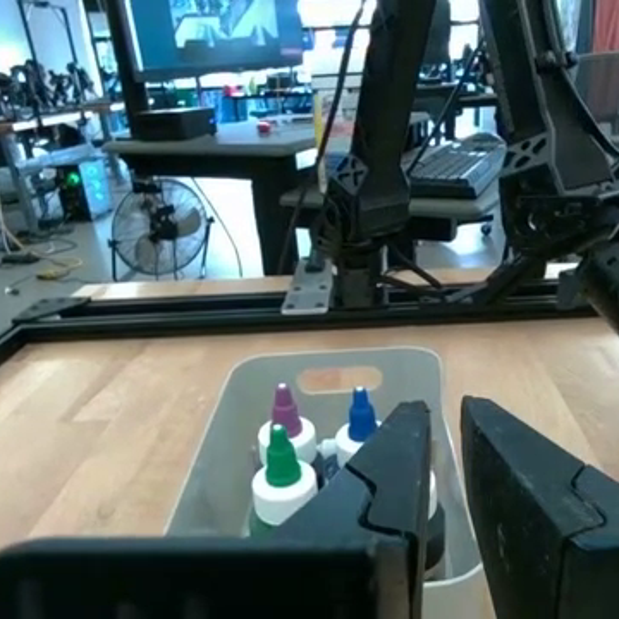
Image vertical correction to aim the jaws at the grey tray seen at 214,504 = Down.
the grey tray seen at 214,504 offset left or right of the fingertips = Left by 100mm.
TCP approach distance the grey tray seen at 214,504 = 139mm.
